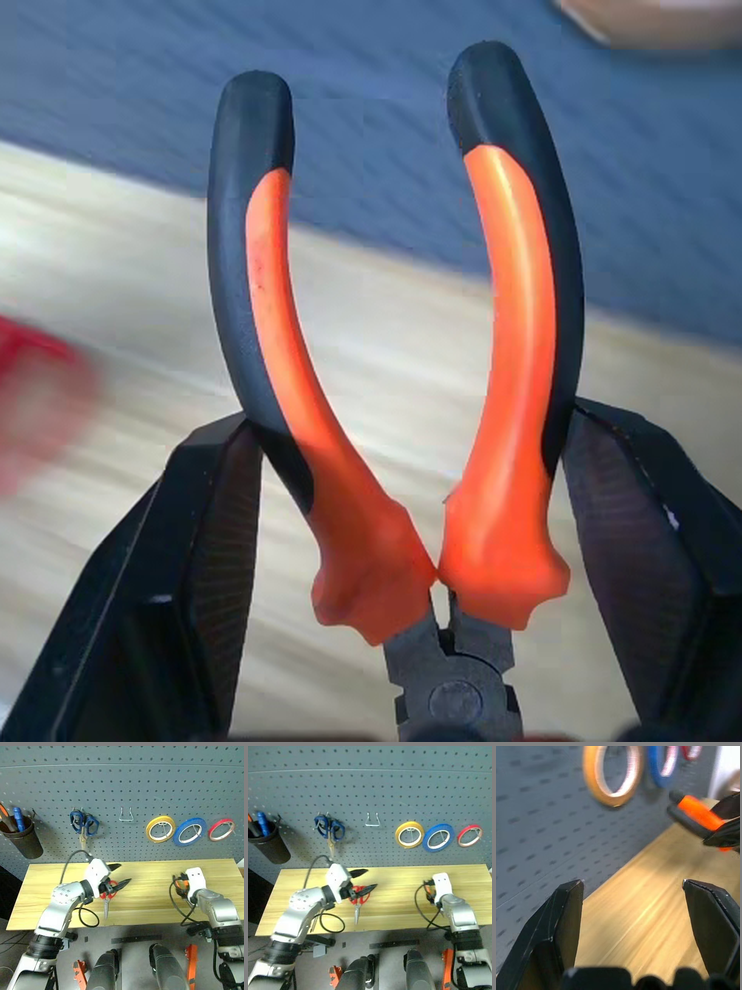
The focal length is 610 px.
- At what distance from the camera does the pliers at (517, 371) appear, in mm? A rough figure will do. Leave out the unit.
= 88
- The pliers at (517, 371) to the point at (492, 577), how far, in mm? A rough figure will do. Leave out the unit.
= 30
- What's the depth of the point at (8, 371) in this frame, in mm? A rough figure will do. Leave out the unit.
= 283
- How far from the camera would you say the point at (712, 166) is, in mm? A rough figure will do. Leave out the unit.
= 246
